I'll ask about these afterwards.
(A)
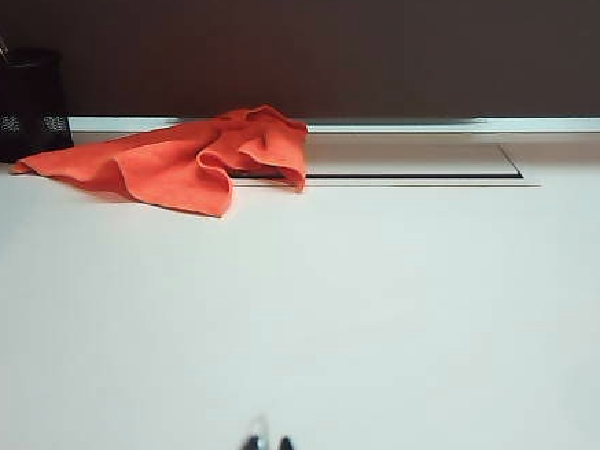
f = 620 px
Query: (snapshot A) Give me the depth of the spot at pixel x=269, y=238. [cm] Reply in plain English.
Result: Seen from the camera, the spot at pixel x=269, y=238 lies at a depth of 50.5 centimetres.
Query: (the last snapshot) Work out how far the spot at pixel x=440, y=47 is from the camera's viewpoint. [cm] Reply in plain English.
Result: The estimated depth of the spot at pixel x=440, y=47 from the camera is 66.4 centimetres.
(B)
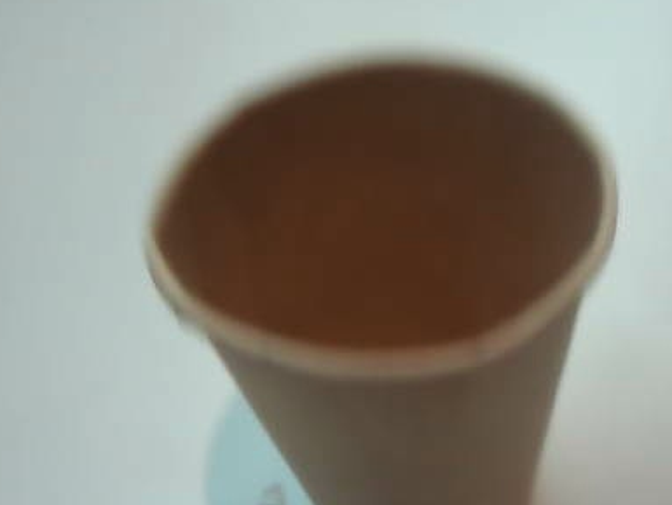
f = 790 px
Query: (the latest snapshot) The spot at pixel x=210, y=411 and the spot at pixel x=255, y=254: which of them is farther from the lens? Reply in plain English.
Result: Between the spot at pixel x=210, y=411 and the spot at pixel x=255, y=254, the one lying at greater depth is the spot at pixel x=210, y=411.
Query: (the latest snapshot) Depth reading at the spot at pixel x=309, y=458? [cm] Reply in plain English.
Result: Seen from the camera, the spot at pixel x=309, y=458 lies at a depth of 14.0 centimetres.
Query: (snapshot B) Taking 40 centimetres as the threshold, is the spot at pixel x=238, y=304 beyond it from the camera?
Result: no
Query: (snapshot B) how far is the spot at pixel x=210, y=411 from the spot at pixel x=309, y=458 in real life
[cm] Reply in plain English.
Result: From the spot at pixel x=309, y=458 to the spot at pixel x=210, y=411 it is 8.5 centimetres.
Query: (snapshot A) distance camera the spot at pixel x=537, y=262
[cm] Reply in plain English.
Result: The spot at pixel x=537, y=262 is at a depth of 46.3 centimetres.
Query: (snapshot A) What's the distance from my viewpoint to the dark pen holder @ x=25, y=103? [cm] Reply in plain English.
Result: Looking through the camera, the dark pen holder @ x=25, y=103 is about 63.6 centimetres away.
